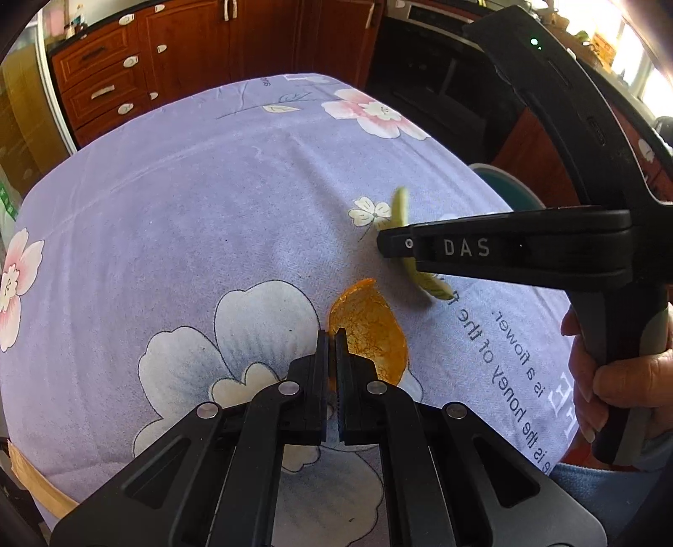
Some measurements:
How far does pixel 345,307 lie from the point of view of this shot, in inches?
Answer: The camera is 5.3 inches from pixel 345,307.
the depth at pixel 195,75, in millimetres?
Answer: It's roughly 823 millimetres from the lens.
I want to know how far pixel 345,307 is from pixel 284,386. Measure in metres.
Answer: Straight line: 0.065 metres.
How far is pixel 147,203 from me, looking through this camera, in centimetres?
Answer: It's 18.0 centimetres away.
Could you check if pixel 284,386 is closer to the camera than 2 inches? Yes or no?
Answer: no
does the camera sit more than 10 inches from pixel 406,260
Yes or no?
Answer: no
